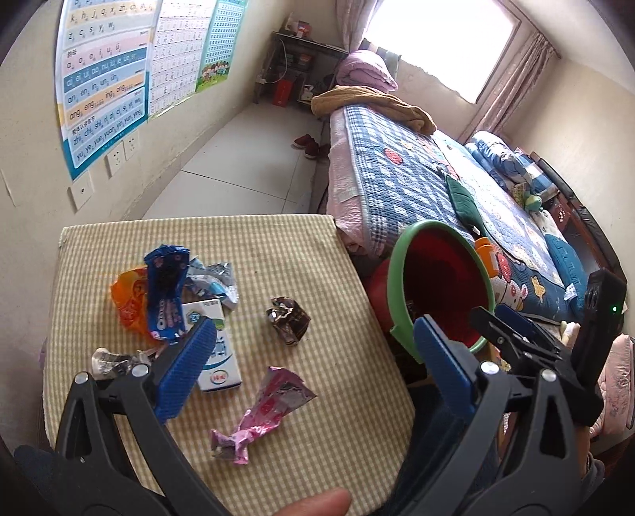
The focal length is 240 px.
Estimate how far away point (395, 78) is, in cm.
200.4
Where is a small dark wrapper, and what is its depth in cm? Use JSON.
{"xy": [287, 318], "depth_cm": 31.5}
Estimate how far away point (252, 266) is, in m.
0.377
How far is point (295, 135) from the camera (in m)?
1.691
